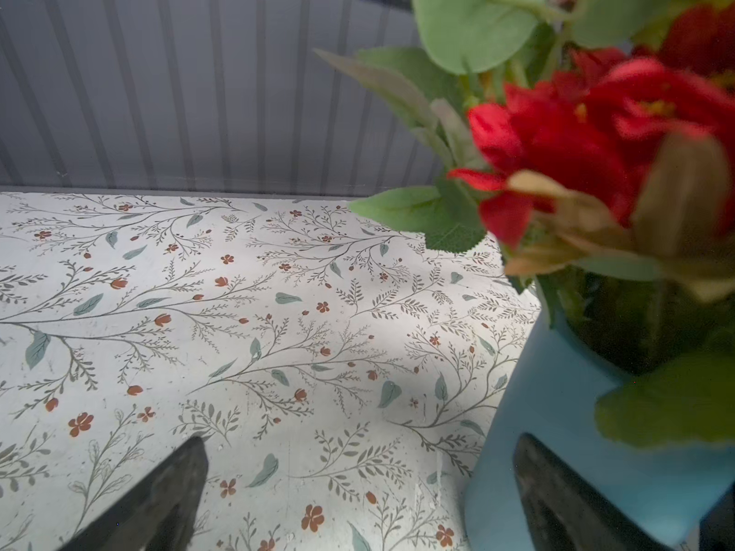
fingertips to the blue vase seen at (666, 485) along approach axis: 1.1 centimeters
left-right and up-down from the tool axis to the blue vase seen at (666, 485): 12.3 centimeters to the right, then 3.6 centimeters down
